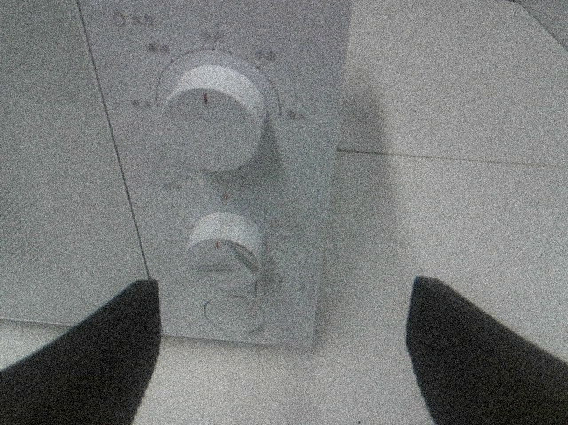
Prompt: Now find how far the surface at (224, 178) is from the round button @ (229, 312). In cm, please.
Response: 9.9 cm

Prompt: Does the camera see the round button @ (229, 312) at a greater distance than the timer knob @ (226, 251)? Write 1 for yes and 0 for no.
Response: 1

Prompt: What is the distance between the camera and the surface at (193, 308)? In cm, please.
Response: 25.9 cm

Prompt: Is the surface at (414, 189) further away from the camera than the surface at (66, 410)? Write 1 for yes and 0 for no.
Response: 1

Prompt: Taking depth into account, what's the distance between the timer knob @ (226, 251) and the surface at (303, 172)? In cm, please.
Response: 5.0 cm

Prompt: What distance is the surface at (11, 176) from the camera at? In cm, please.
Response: 20.7 cm

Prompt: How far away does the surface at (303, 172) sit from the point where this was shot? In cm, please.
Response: 18.9 cm

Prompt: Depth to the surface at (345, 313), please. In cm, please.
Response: 32.1 cm

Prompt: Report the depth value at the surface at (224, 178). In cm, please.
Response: 19.5 cm

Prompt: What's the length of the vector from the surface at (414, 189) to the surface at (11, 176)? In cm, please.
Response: 34.5 cm

